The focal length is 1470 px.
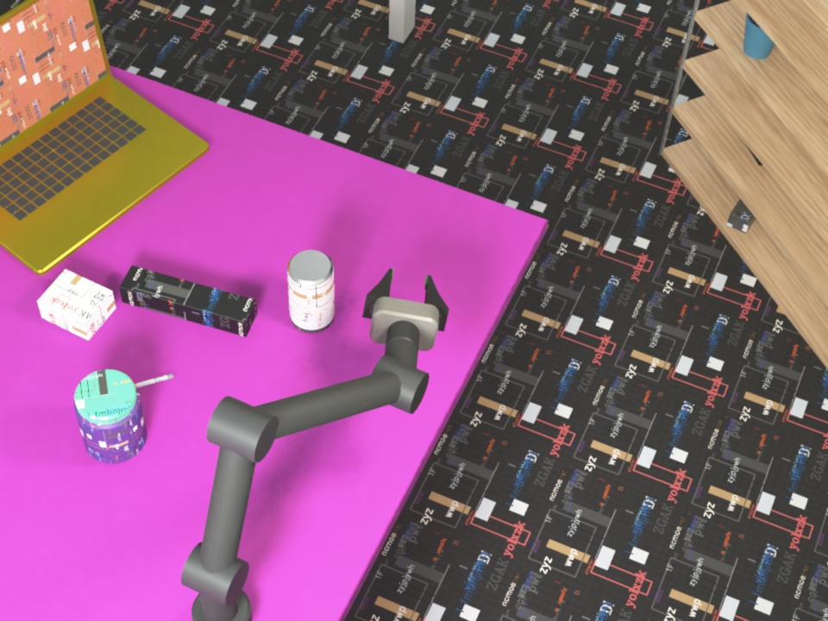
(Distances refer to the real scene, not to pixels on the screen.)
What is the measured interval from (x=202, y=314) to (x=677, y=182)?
139.3 cm

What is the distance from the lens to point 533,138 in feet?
10.68

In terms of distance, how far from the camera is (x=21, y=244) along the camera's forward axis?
7.339 feet

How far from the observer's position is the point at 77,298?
2.14 metres

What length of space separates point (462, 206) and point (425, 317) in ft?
1.29

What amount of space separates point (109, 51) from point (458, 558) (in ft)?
4.93

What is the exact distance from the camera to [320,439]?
205.8 cm

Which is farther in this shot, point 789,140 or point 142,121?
point 789,140

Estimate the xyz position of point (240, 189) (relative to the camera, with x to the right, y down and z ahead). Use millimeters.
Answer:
(-276, -192, 2334)

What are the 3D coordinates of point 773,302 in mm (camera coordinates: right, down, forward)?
(733, -17, 2999)

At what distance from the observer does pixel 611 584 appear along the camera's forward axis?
2606 millimetres

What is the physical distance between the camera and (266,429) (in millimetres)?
1655

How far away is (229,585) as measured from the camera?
1.75 meters

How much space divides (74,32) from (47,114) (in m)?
0.14

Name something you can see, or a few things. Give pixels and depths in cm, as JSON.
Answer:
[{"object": "laptop", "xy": [73, 134], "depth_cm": 237.6}, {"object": "jar", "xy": [110, 416], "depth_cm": 193.7}]

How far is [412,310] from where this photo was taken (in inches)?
78.22

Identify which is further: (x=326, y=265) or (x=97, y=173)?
(x=97, y=173)

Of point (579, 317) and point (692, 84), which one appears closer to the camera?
point (579, 317)
